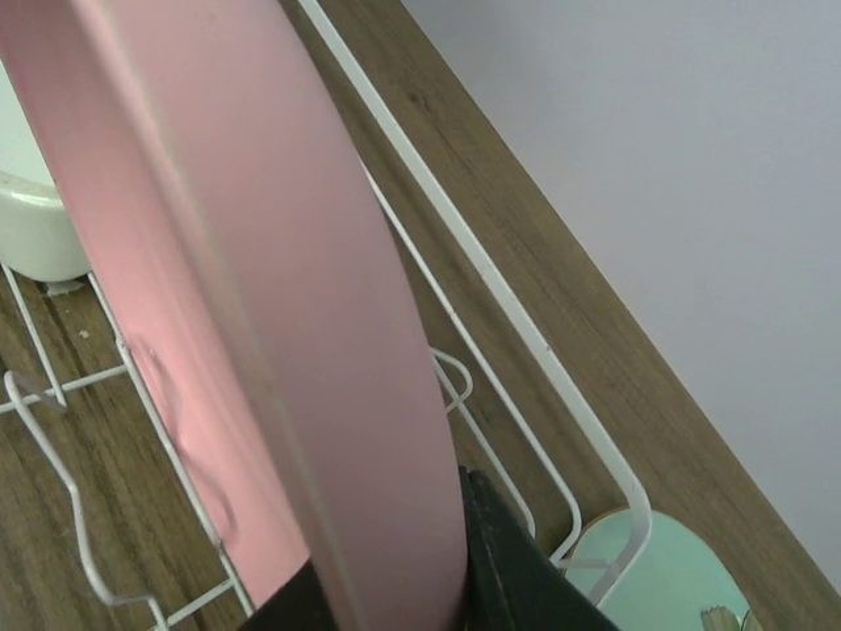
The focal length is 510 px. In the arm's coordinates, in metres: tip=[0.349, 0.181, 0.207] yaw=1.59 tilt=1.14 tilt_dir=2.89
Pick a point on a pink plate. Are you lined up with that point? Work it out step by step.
Pink plate: pixel (197, 147)
Spot straight below the gripper: (212, 605)
Error right in the image ≈ -0.053 m
Error up in the image ≈ 0.014 m
Image right, in the arm's axes = (cos(yaw), sin(yaw)) = (cos(1.59), sin(1.59)) = (-0.019, 1.000)
Image up, in the arm's axes = (-sin(yaw), cos(yaw)) = (-1.000, -0.019)
Move = error right * image right + error up * image up = -0.053 * (-0.019, 1.000) + 0.014 * (-1.000, -0.019) = (-0.013, -0.053) m
Goal = tip + move = (0.349, 0.181) + (-0.013, -0.053) = (0.336, 0.128) m
Length of the move = sqrt((-0.013)^2 + (-0.053)^2) = 0.055 m
Lined up (within 0.02 m)? 0.055 >= 0.02, so no
